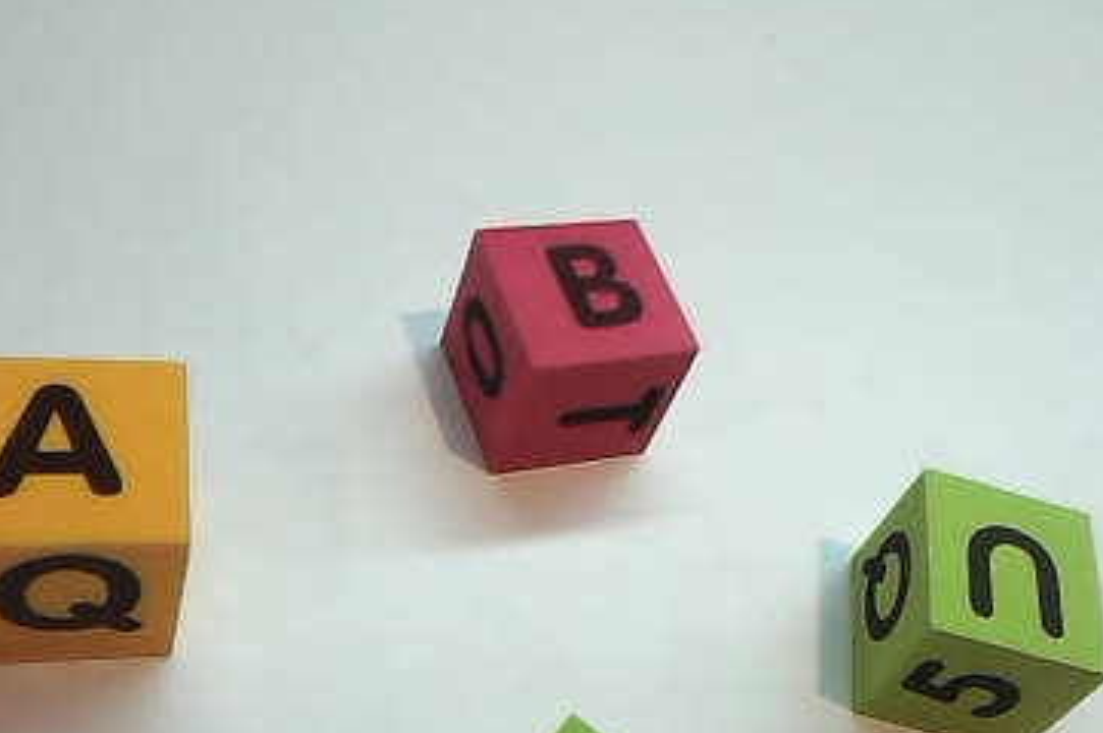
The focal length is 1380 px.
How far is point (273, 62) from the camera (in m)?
0.477
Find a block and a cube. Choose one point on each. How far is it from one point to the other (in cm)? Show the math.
Block: at (62, 456), depth ≈ 30.0 cm
Cube: at (979, 612), depth ≈ 35.5 cm
Gap in the image plane ≈ 21.5 cm
Depth gap = 35.5 − 30.0 = 5.5 cm
Distance = √(gap in the image plane² + depth gap²) = √(21.5² + 5.5²) = 22.2 cm
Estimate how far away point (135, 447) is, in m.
0.307
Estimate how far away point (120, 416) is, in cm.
31.1
